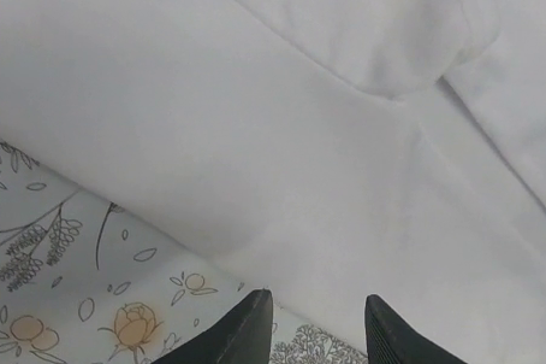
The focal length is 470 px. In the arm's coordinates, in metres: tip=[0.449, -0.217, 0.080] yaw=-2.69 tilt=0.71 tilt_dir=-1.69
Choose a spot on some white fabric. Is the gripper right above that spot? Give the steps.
White fabric: pixel (113, 63)
Where the gripper would land: (255, 248)
Gap right in the picture: about -0.049 m
Gap up in the picture: about 0.073 m
Picture right, in the arm's axes = (cos(yaw), sin(yaw)) = (cos(-2.69), sin(-2.69)) = (-0.900, -0.436)
Picture up, in the arm's axes = (-sin(yaw), cos(yaw)) = (0.436, -0.900)
Move = gap right * picture right + gap up * picture up = -0.049 * (-0.900, -0.436) + 0.073 * (0.436, -0.900) = (0.076, -0.044) m
Target = tip + move = (0.449, -0.217) + (0.076, -0.044) = (0.525, -0.261) m
Length of the move = sqrt(0.076^2 + (-0.044)^2) = 0.088 m
Lined up (within 0.02 m)? 0.088 >= 0.02, so no
